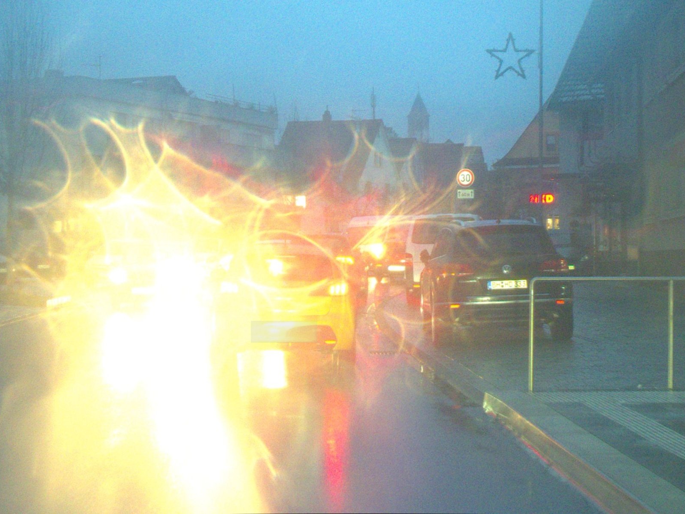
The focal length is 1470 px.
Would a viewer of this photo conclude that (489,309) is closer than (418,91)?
Yes

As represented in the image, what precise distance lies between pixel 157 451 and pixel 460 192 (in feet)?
125

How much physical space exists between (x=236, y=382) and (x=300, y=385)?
0.71 meters

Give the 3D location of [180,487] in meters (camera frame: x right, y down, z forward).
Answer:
(-0.97, 1.36, 8.75)

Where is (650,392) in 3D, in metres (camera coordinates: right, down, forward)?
(2.94, 1.28, 13.98)

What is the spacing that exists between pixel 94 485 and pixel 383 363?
7.45m

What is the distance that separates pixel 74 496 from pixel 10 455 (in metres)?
1.56

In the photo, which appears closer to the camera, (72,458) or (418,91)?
(72,458)

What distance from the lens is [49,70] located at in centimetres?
3368

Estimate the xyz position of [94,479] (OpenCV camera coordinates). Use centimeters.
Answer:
(-156, 138, 922)

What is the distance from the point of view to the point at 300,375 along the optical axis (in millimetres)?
16271

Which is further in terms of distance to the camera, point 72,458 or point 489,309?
point 489,309

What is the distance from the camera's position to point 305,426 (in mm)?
16328

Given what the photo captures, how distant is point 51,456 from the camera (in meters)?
10.1

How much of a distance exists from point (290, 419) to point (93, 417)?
407 centimetres

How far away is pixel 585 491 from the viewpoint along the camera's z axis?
29.1 feet

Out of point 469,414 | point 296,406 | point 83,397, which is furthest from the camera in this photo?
point 469,414

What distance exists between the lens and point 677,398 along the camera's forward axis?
41.2ft

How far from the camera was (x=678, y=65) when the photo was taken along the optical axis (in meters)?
34.5

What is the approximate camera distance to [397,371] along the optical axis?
54.9 ft

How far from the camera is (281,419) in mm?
16285

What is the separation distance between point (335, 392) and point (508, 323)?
405 centimetres

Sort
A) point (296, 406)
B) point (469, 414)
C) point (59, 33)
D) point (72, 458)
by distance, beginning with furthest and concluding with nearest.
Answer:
point (59, 33)
point (469, 414)
point (296, 406)
point (72, 458)
